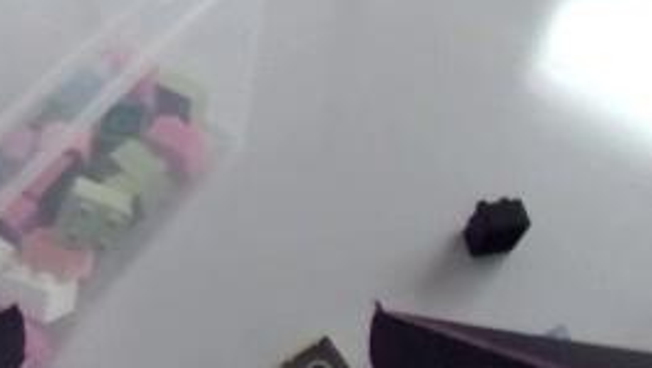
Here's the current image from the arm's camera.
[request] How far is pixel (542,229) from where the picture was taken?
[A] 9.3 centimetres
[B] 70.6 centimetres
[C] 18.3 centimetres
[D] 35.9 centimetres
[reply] [D] 35.9 centimetres
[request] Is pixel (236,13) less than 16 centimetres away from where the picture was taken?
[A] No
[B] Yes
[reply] [A] No
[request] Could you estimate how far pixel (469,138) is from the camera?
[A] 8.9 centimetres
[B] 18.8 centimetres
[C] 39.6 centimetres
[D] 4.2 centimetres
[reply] [C] 39.6 centimetres
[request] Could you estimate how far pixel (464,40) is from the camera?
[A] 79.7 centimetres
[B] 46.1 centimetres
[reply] [B] 46.1 centimetres
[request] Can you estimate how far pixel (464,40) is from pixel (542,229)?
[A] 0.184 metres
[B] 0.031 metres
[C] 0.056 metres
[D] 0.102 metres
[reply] [A] 0.184 metres
